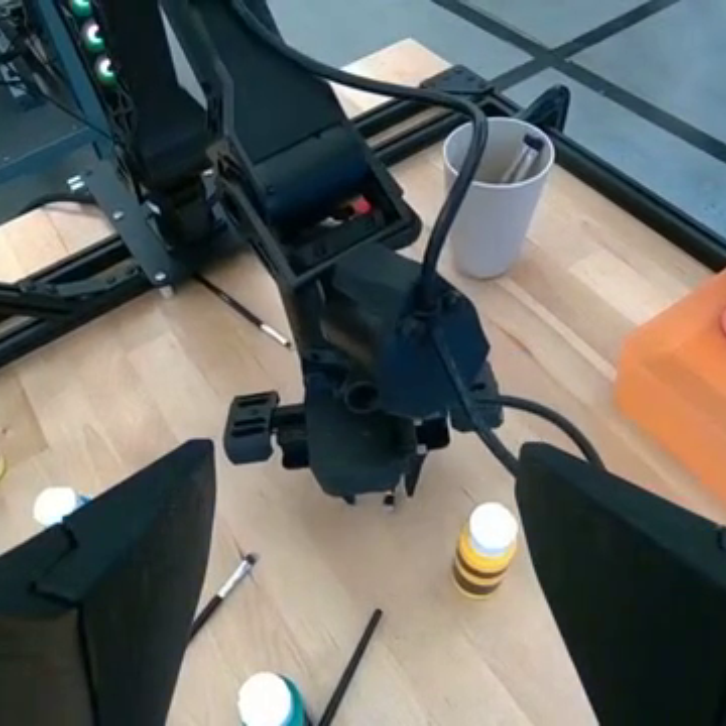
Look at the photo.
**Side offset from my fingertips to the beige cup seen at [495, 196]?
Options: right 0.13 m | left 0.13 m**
right 0.13 m

